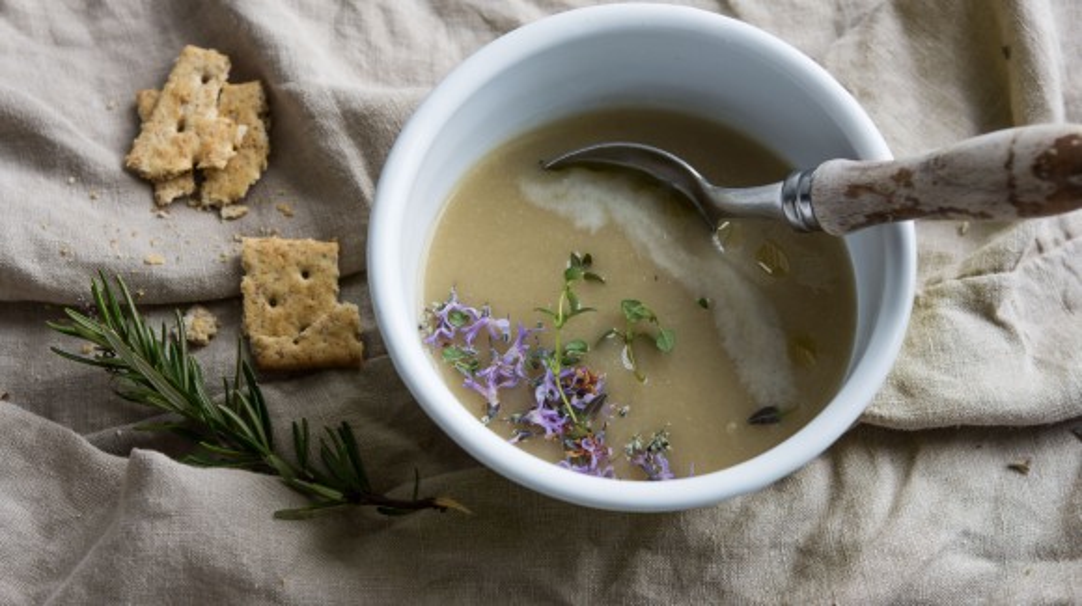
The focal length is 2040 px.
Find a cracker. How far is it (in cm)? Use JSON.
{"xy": [187, 120], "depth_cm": 53.2}
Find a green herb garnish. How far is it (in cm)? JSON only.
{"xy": [224, 413], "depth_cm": 49.3}
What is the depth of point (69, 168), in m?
0.53
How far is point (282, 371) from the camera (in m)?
0.52
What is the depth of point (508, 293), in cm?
47.1
